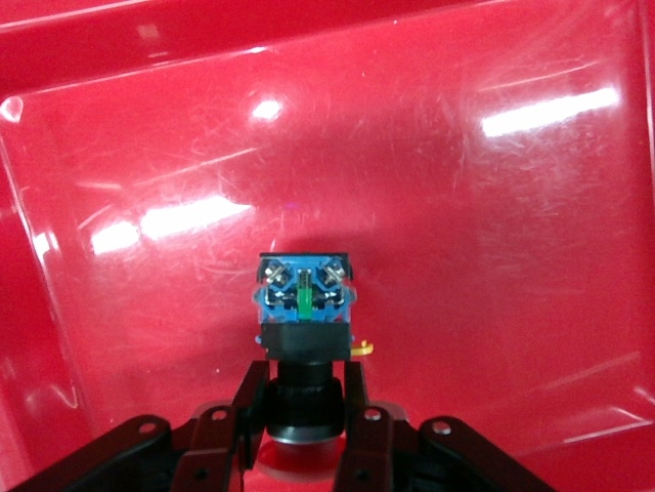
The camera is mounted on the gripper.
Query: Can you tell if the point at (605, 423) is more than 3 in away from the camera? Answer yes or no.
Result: yes
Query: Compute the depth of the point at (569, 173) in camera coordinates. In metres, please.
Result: 0.182 m
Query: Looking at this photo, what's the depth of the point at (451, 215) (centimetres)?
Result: 18.2 cm
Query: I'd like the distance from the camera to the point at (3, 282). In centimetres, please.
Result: 16.5 cm
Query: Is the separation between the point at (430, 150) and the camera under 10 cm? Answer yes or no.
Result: no
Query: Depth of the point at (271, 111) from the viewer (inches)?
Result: 6.8 in
